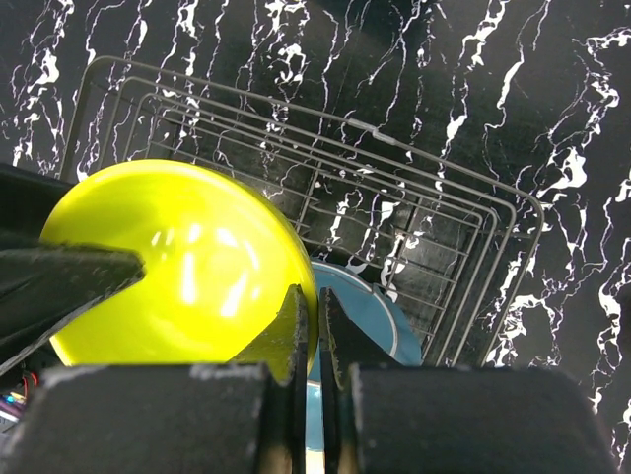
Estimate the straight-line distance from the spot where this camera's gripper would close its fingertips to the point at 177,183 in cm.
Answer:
6.6

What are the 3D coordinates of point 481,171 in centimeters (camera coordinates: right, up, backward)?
(16.8, 7.2, -39.8)

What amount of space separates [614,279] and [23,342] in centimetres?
47.6

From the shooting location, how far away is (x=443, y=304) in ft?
1.364

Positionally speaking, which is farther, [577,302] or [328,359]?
[577,302]

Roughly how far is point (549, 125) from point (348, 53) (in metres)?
0.219

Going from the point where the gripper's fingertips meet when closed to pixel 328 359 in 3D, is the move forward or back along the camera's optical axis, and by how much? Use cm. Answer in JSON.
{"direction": "back", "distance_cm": 7.1}

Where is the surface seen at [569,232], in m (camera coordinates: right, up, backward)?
(0.255, 0.009, -0.390)

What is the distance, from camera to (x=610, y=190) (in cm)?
38.0

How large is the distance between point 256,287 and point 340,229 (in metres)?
0.256

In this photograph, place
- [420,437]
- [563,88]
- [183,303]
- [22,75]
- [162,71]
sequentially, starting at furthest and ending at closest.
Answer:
1. [22,75]
2. [162,71]
3. [563,88]
4. [183,303]
5. [420,437]

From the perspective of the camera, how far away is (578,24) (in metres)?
0.373

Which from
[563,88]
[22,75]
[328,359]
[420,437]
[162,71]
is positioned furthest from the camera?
[22,75]

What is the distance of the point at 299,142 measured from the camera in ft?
1.396

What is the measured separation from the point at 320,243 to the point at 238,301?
0.829 feet

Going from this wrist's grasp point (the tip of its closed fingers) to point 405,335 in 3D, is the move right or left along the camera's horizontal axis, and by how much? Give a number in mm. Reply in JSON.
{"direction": "right", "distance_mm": 79}

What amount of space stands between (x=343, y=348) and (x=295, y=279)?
0.075 metres

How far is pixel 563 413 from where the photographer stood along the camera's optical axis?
0.103 ft

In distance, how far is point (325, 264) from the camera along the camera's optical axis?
15.79 inches

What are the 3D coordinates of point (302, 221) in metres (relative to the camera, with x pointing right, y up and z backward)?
(-0.019, 0.022, -0.433)

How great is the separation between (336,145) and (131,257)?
305mm

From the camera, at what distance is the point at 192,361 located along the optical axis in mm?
181

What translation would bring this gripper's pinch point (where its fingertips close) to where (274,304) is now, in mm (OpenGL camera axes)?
(-18, -9, -25)

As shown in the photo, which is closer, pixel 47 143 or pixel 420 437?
pixel 420 437

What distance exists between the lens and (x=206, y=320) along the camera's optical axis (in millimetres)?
185

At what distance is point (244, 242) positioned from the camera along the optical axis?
172 mm

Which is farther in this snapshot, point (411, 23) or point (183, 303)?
point (411, 23)
